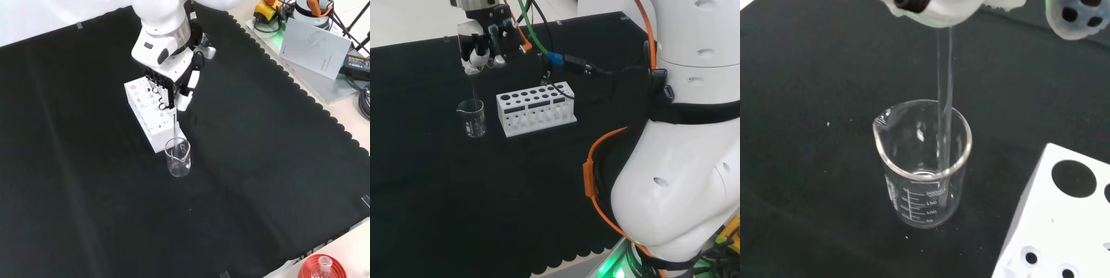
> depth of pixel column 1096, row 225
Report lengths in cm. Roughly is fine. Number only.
22
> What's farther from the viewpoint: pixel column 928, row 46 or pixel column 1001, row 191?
pixel column 928, row 46
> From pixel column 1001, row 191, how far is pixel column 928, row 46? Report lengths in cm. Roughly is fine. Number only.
21
